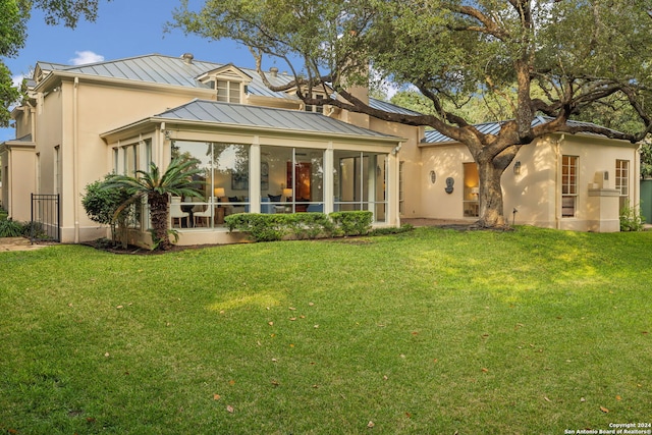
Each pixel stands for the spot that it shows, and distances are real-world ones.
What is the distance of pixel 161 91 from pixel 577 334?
1247 cm

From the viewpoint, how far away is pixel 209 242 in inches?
461

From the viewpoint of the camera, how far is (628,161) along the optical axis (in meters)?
18.4

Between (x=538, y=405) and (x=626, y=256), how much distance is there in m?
8.89

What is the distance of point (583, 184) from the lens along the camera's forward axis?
1675 cm

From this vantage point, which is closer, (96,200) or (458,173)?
(96,200)

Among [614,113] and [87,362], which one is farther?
[614,113]

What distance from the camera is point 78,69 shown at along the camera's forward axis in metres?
13.6

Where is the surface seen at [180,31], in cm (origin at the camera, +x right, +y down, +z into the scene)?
(-437, -562, 1564)

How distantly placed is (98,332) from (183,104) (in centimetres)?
913

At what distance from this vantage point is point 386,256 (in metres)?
9.94

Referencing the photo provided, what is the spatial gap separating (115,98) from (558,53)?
437 inches

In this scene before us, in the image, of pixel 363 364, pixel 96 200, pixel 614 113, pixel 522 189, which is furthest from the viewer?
pixel 614 113

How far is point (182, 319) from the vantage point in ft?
20.2

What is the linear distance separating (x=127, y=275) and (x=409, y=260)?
4893 millimetres

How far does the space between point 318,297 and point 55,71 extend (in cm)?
965

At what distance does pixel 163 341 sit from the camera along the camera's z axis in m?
5.44

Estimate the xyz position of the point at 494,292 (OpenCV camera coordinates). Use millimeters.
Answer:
(2539, 1135, 7816)

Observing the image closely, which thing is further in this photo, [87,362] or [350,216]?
[350,216]

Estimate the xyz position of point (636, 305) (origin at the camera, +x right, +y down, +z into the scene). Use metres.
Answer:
(4.31, 1.22, 7.21)

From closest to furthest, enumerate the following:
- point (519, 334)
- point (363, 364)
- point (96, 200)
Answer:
point (363, 364), point (519, 334), point (96, 200)

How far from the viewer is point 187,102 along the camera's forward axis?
47.0 ft

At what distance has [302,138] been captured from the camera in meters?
13.0
